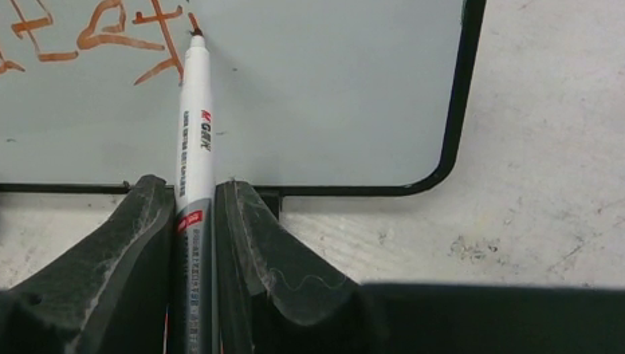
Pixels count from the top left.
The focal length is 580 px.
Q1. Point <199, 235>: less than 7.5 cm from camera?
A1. no

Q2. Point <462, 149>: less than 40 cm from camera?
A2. yes

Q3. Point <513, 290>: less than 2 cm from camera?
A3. no

